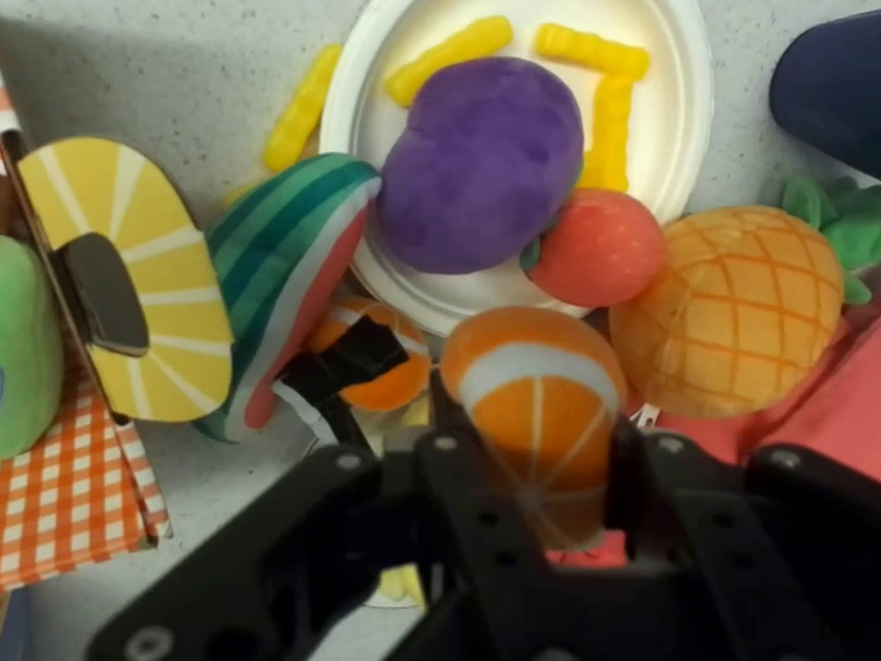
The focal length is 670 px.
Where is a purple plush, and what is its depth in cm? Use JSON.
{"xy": [480, 165], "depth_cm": 23.1}
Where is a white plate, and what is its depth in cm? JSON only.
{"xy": [695, 82], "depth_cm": 29.0}
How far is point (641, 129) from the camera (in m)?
0.30
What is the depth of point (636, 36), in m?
0.28
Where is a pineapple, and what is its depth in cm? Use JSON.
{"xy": [728, 312], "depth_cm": 26.2}
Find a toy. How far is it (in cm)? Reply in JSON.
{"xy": [537, 367], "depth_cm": 14.5}
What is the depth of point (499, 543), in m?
0.09
